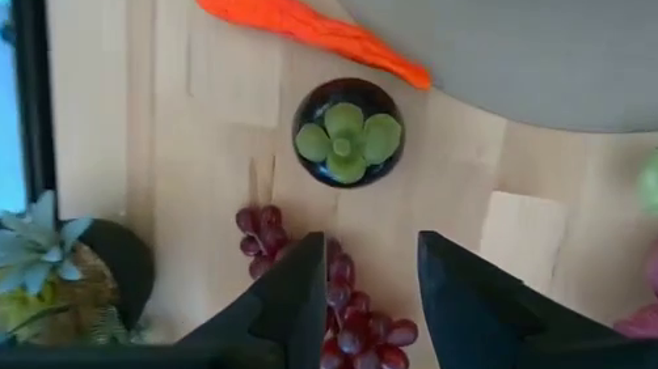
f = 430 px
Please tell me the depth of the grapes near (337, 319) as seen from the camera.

10.3 inches.

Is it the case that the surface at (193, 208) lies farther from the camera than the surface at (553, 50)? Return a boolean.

True

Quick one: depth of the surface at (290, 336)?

2.4 inches.

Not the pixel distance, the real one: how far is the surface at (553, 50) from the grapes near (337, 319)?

7.9 inches.

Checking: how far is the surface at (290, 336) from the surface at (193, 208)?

10.8 inches.

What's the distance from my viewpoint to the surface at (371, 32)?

10.1 inches.

